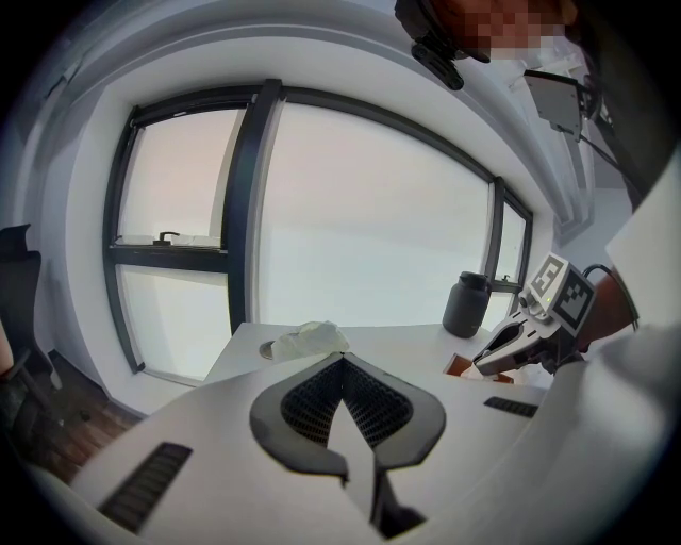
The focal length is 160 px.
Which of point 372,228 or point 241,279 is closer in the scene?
point 241,279

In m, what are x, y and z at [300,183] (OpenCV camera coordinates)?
(-0.182, -0.411, 0.659)

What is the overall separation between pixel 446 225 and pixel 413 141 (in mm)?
546

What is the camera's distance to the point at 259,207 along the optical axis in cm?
63.3

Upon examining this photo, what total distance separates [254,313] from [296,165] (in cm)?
72.7

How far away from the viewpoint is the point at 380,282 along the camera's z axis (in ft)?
2.80

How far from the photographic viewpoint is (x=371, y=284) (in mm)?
845

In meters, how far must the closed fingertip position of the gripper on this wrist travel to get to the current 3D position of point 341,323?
0.77

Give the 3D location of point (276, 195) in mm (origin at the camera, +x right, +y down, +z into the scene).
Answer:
(-288, -353, 646)

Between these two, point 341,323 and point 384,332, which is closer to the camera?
point 384,332

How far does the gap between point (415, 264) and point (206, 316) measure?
1.16 m

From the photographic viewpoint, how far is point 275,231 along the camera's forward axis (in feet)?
2.23

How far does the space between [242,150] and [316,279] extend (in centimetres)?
65.5

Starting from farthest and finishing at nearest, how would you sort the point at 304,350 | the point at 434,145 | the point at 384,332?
the point at 434,145, the point at 384,332, the point at 304,350

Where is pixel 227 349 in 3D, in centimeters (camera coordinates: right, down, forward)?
(-25.4, 16.8, 29.7)

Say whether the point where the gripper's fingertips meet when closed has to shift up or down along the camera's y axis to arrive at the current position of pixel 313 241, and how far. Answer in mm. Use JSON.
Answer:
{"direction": "up", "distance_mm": 208}

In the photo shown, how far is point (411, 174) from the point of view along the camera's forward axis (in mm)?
766

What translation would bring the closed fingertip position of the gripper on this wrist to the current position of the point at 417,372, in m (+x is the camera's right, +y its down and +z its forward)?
(0.162, 0.163, 0.196)

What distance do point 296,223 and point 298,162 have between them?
0.935 feet

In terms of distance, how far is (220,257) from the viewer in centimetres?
58.5

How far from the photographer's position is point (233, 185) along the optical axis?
518 millimetres

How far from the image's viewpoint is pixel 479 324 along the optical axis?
450 millimetres

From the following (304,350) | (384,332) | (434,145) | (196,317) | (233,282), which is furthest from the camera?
(434,145)

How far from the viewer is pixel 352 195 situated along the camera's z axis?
0.72 m

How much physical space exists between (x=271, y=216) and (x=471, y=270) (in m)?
1.38

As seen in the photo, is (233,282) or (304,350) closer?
(304,350)

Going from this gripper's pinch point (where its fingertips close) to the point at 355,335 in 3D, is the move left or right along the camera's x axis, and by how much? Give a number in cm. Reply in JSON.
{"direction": "right", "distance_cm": 3.3}
